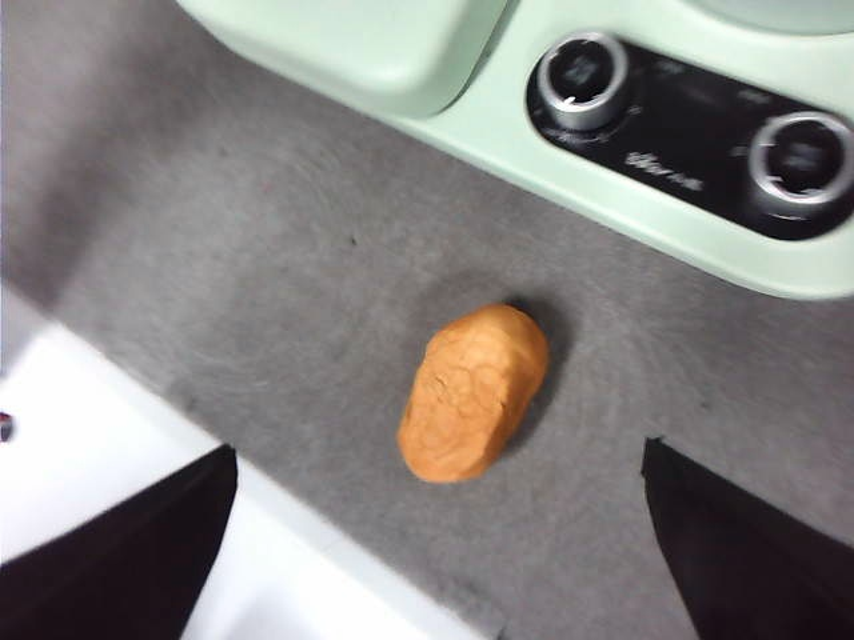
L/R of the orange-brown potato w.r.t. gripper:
right
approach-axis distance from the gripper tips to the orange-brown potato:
132 mm
